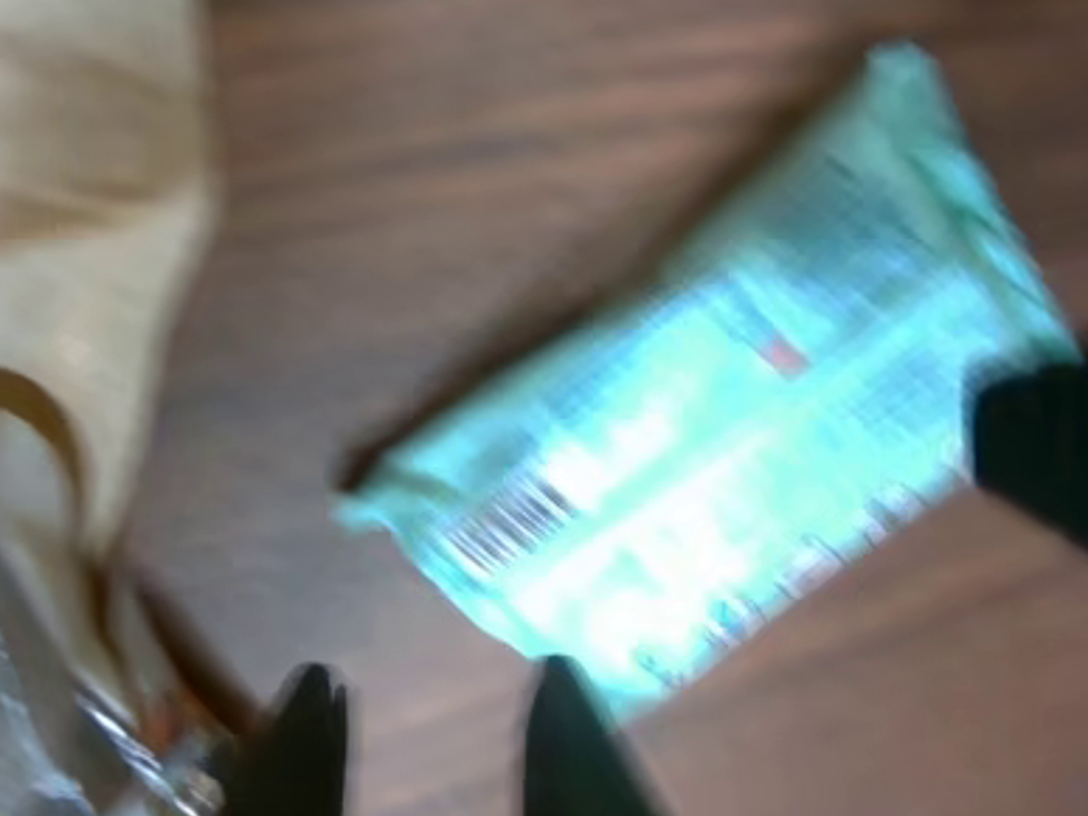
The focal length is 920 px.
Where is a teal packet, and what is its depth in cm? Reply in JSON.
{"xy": [628, 499], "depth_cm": 17.3}
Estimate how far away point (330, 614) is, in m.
0.201
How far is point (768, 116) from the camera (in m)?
0.168
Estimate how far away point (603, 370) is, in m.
0.159
